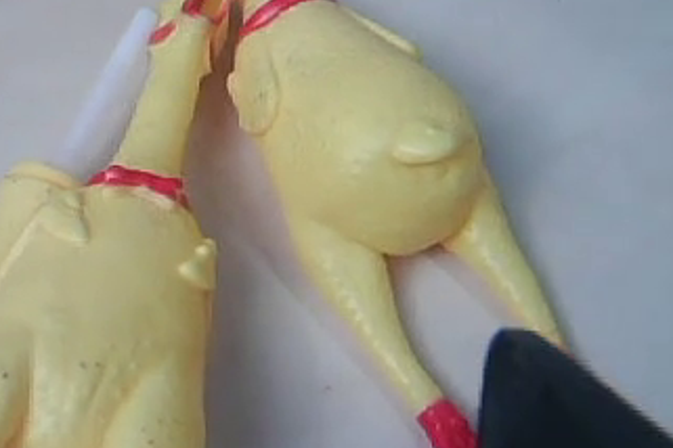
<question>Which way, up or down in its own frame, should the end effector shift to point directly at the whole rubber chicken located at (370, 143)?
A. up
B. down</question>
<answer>B</answer>
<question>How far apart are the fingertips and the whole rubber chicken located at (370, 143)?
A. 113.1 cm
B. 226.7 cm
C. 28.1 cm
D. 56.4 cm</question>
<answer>C</answer>
